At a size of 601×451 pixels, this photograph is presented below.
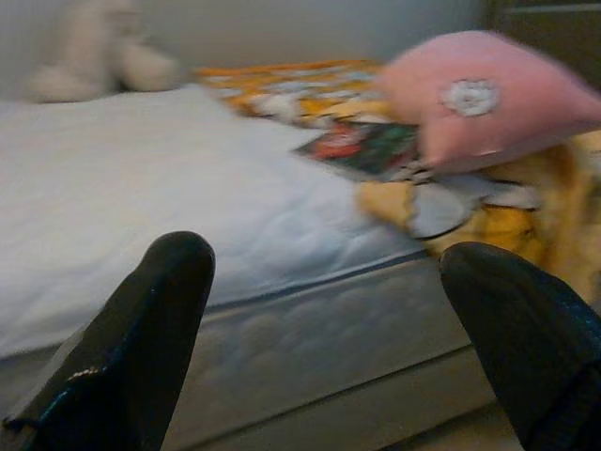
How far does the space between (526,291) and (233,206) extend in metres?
0.44

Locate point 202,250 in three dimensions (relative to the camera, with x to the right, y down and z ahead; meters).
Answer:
(-0.025, 0.006, 0.094)

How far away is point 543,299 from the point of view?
0.225 feet

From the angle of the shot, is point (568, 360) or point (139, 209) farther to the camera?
point (139, 209)

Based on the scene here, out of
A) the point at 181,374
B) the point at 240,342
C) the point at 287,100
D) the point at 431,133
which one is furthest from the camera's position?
the point at 287,100

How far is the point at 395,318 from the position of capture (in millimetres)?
529

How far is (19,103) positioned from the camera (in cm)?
90.3

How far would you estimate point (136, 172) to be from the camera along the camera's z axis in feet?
1.89

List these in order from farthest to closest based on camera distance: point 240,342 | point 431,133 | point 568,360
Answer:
1. point 431,133
2. point 240,342
3. point 568,360

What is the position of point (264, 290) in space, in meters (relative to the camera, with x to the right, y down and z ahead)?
(-0.044, 0.075, 0.441)

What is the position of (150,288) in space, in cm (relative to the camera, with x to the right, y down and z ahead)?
(-2.8, 1.2, 7.1)

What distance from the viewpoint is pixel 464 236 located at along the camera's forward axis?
487mm

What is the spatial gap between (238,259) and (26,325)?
0.21m

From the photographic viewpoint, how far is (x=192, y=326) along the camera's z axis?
3.56 inches

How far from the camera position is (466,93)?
1.645 ft

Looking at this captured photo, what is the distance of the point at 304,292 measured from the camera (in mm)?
458

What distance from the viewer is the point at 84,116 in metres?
0.83

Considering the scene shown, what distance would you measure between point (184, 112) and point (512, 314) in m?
0.85

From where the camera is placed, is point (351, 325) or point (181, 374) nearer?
point (181, 374)

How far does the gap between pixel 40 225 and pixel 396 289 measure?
1.470 ft

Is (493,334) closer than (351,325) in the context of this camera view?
Yes

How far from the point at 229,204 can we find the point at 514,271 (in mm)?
443

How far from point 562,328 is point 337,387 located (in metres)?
0.54
